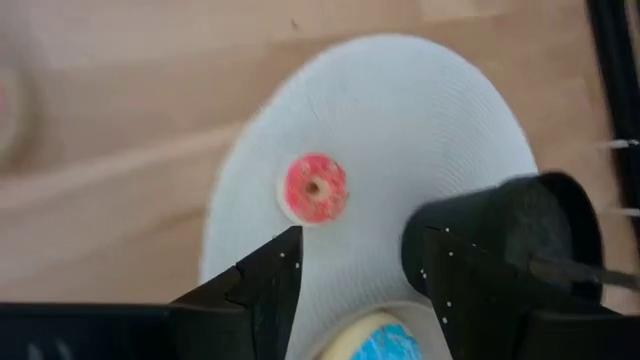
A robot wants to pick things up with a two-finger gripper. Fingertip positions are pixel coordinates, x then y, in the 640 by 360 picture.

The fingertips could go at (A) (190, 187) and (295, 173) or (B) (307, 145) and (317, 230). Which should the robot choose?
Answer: B

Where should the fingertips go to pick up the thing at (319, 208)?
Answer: [[303, 140], [310, 237]]

